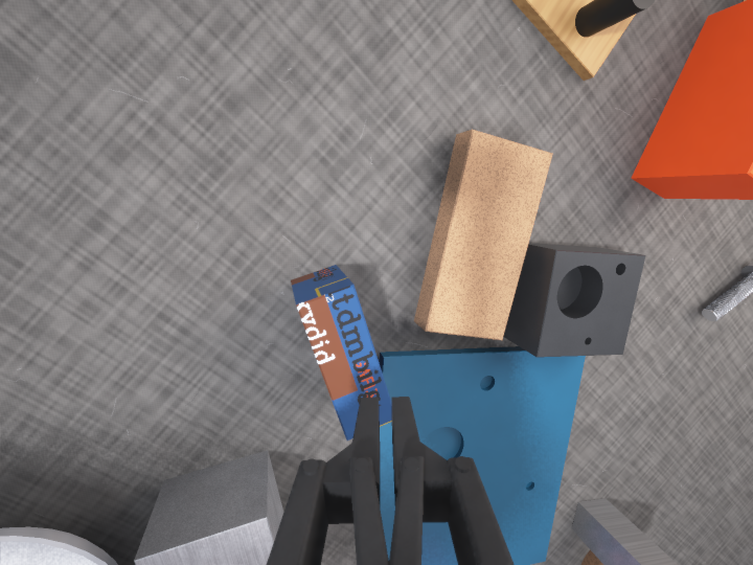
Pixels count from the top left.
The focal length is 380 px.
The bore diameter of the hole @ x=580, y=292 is 3.3 cm.
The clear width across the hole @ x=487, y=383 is 1.1 cm.
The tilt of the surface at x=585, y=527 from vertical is 0 deg.
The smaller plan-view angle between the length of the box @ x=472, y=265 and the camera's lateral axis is 78 deg.
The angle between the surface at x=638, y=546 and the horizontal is 90 deg.
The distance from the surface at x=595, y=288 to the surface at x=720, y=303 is 14.3 cm.
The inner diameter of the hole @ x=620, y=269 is 0.7 cm.
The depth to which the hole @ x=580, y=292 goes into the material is 1.7 cm.
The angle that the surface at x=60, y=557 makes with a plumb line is 90 deg.
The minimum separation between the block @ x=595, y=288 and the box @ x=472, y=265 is 0.6 cm.
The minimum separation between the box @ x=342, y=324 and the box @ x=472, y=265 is 3.6 cm.
